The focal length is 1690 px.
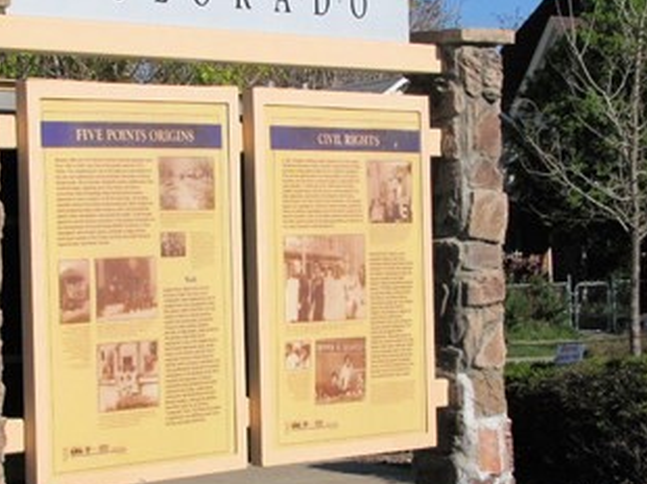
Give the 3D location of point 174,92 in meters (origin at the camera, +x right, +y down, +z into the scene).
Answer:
(-0.55, -0.55, 6.23)

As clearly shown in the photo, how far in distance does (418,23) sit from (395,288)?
33.1 m

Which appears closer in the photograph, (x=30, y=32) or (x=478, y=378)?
(x=30, y=32)

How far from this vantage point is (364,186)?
22.9 feet

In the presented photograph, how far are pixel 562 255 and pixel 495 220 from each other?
3611cm

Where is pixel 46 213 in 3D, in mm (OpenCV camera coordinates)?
(-950, -97, 5773)

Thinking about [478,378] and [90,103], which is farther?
[478,378]

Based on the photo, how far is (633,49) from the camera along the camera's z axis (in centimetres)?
2095

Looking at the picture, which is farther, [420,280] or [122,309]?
[420,280]

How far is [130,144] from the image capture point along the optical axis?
608 centimetres

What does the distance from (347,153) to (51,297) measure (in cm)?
163

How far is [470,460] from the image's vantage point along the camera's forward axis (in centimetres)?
719

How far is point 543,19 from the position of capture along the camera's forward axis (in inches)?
1858

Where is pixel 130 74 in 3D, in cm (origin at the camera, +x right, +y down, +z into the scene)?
(-284, -246, 2481)

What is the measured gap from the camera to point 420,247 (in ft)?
23.6

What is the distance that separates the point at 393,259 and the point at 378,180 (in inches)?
13.3

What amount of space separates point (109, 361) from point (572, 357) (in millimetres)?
9522

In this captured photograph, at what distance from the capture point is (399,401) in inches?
276

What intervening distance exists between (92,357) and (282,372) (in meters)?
0.98

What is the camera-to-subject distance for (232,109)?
6.47 m

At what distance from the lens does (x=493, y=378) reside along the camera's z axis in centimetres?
736
